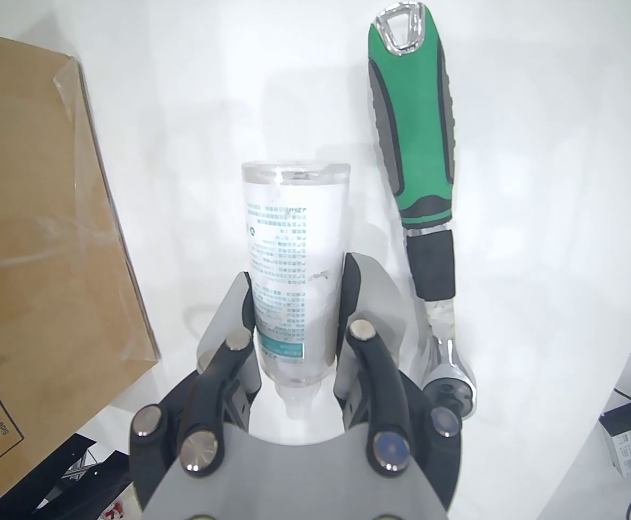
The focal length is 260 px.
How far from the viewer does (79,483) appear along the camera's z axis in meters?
0.713

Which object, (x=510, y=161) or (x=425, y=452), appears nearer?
(x=425, y=452)

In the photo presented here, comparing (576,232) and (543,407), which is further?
(543,407)

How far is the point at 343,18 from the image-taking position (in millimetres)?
114

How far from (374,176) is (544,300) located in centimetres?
10.9

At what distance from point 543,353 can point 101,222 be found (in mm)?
289

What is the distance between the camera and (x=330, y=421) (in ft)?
0.652

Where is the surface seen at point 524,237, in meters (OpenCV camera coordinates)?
(0.102, -0.010, 0.125)

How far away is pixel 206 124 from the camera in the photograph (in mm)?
145

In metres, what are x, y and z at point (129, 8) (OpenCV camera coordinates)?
(-0.107, -0.145, 0.133)

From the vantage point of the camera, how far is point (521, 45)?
0.331 feet

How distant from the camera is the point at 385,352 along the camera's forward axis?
0.080 m

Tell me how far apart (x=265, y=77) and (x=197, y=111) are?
1.79 inches

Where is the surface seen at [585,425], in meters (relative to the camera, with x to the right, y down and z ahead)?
(0.168, 0.102, 0.146)

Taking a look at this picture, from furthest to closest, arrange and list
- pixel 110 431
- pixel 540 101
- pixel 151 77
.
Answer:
pixel 110 431 → pixel 151 77 → pixel 540 101

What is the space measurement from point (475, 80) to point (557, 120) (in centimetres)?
4.0

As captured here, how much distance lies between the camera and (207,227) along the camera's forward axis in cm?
16.8

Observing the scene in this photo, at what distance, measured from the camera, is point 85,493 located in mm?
706

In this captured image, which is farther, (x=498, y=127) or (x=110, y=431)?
(x=110, y=431)

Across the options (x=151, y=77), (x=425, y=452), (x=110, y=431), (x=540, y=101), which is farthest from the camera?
(x=110, y=431)

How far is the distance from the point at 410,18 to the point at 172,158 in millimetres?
144

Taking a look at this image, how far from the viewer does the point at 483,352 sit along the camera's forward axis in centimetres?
14.9

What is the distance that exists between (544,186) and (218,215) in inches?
6.85
